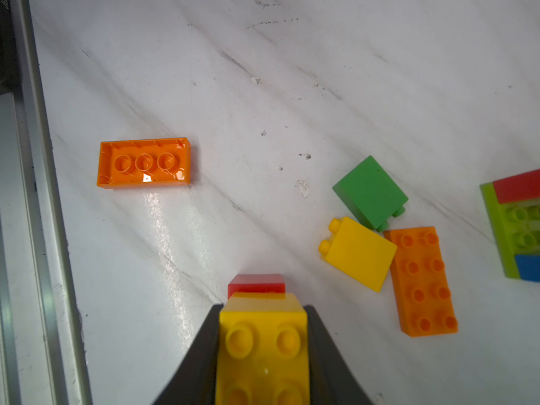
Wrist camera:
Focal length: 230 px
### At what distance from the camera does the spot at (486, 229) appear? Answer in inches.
Around 6.8 inches.

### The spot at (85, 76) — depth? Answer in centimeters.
18.3 centimeters from the camera.

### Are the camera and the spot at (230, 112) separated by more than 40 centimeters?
no

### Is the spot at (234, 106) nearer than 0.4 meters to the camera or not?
yes

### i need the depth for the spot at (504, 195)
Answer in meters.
It's about 0.161 meters away.

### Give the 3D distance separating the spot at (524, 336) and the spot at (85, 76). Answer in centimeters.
Looks like 37.6 centimeters.

